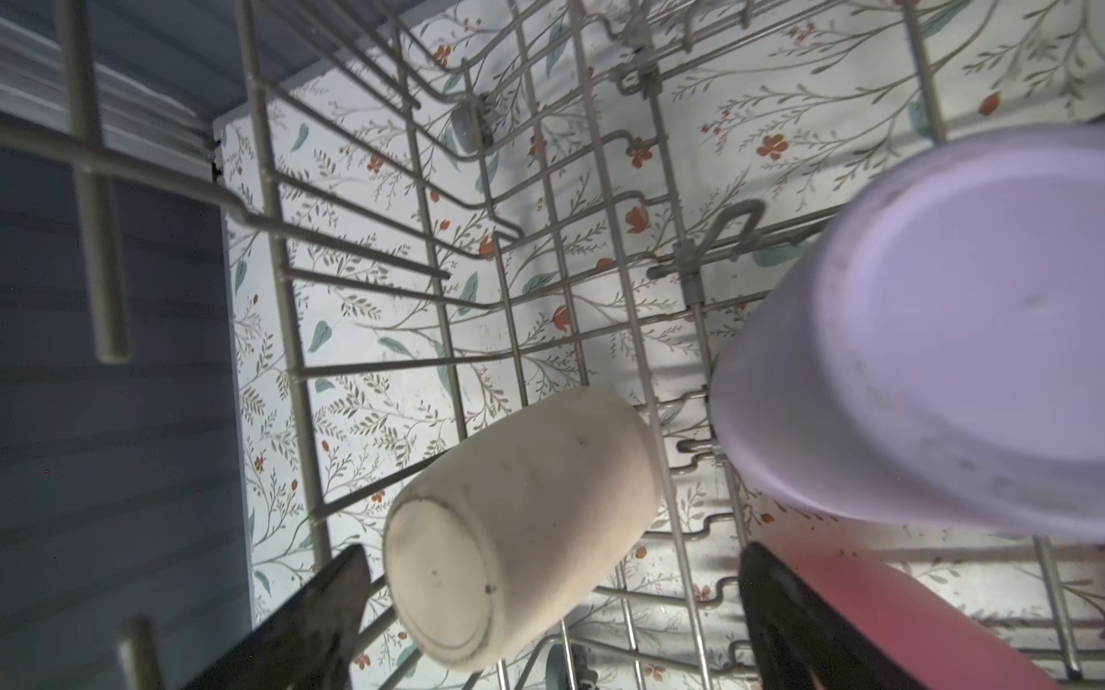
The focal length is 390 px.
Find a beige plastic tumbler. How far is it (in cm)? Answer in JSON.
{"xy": [512, 528], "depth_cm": 11.1}
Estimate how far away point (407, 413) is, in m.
0.300
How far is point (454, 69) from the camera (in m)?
0.285
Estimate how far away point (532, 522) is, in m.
0.115
